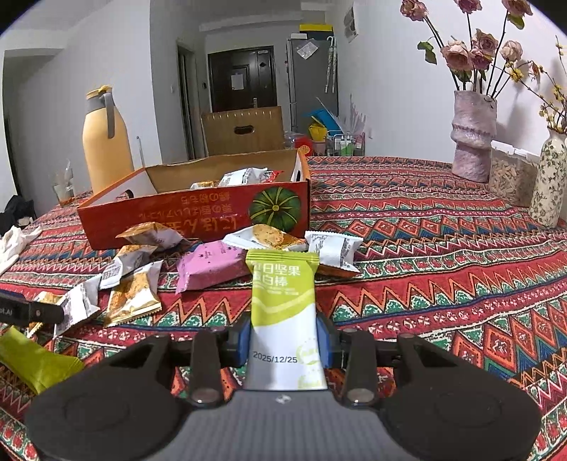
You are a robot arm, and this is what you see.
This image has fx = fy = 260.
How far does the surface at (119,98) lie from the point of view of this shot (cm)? 211.4 cm
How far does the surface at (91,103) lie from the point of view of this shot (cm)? 47.9 cm
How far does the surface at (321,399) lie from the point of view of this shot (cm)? 5.6 cm
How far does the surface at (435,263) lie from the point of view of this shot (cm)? 25.2 cm
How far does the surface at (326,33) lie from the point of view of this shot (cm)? 225.4 cm
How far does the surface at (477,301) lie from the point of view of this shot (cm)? 19.2 cm
